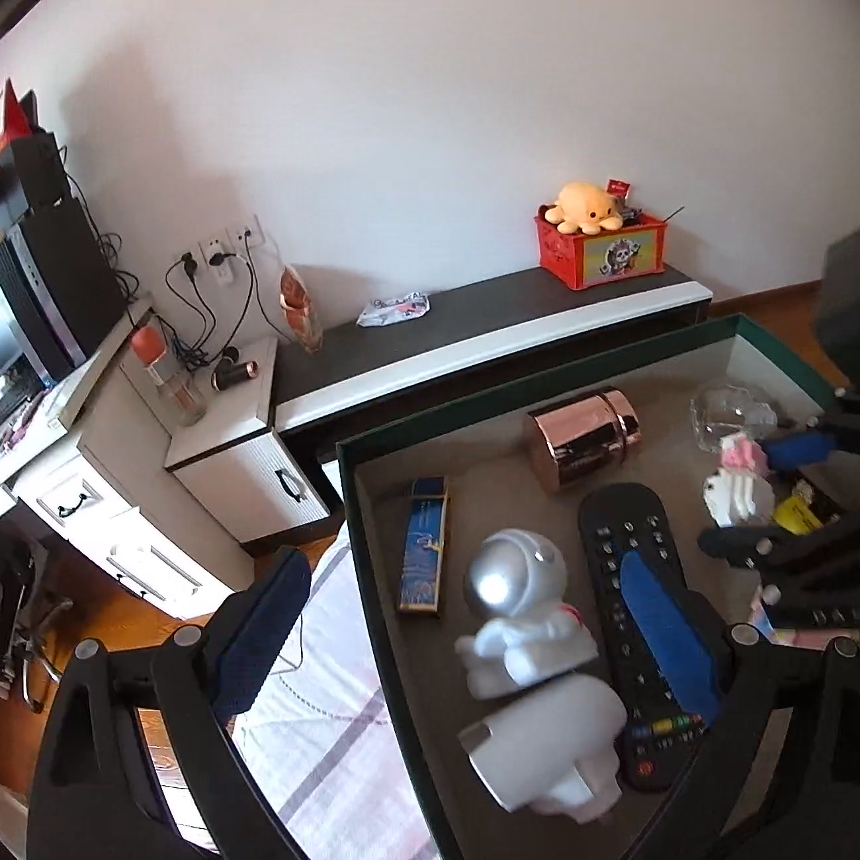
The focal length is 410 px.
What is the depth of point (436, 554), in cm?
19.1
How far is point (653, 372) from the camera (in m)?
0.234
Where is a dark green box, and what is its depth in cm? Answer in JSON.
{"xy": [538, 377], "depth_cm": 21.1}
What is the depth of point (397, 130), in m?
0.780
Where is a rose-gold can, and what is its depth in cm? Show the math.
Location: (581, 436)
Opposite edges: (570, 398), (595, 470)
Size in the image = √((595 - 570)² + (470 - 398)²) = 76 px
Actual size ≈ 3.9 cm
Distance = focal length × actual size / size in the image = 410 × 3.9 / 76 = 21.0 cm
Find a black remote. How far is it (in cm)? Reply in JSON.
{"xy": [632, 516], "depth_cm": 18.2}
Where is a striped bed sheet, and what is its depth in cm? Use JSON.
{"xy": [319, 728], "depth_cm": 14.8}
